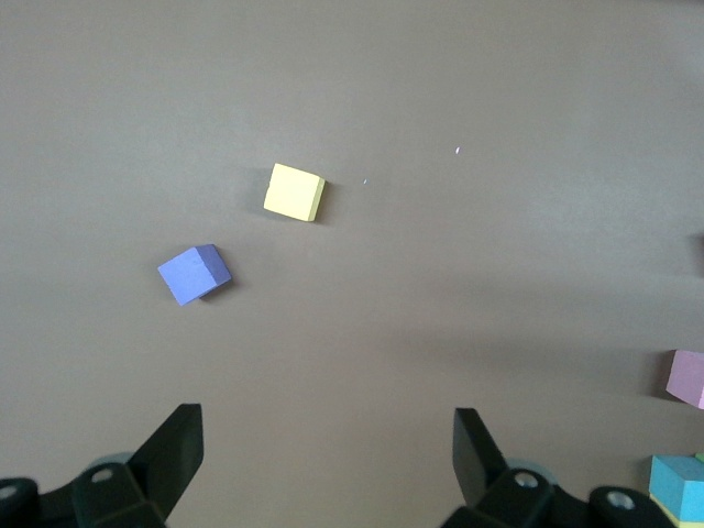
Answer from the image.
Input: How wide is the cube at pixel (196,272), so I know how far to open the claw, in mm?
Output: I'd put it at 78 millimetres.
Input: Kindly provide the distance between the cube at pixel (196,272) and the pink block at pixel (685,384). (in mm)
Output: Roughly 683 millimetres.
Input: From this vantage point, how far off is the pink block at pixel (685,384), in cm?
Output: Somewhere near 58.4 centimetres.
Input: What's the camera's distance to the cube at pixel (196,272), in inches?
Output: Around 22.0 inches.
